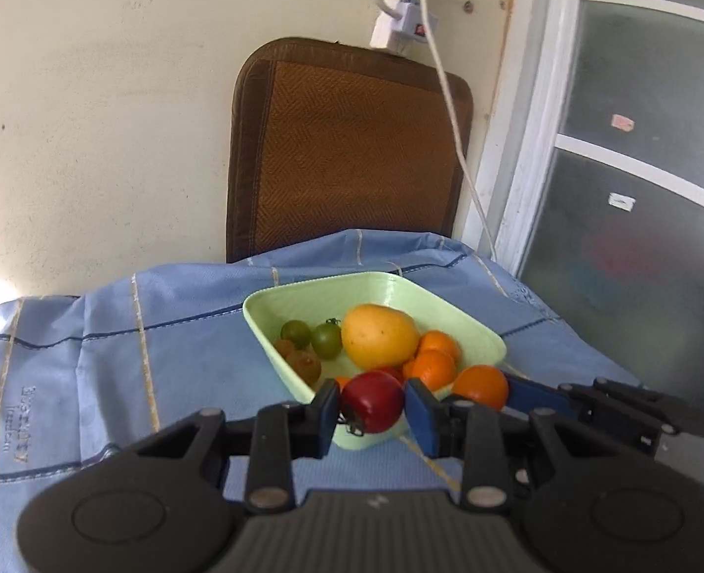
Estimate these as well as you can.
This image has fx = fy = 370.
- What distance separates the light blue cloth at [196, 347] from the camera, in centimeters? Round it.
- It's about 31 centimeters away.
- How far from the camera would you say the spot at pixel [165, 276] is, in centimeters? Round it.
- Roughly 35 centimeters from the viewpoint.
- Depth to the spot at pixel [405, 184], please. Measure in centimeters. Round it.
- Estimated at 52 centimeters.
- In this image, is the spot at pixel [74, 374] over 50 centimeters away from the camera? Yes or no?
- no
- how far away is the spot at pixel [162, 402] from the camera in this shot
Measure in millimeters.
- Maybe 242 millimeters.
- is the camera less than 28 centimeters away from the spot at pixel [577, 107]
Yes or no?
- no
